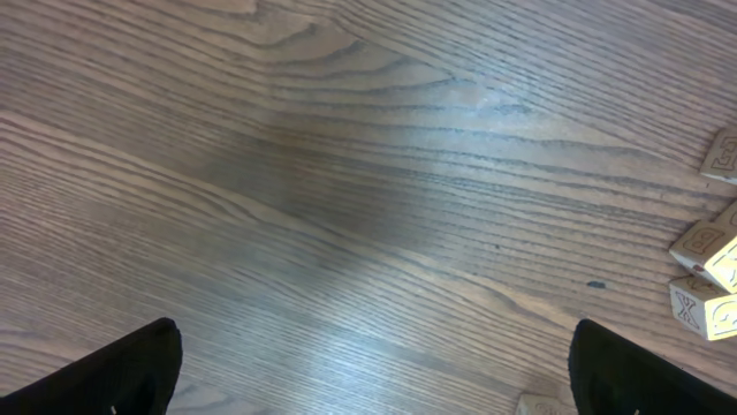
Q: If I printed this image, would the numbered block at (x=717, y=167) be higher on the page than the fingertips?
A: Yes.
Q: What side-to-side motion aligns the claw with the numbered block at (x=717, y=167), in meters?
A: 0.219 m right or so.
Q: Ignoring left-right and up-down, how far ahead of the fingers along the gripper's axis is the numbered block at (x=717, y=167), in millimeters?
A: Around 150 mm to go.
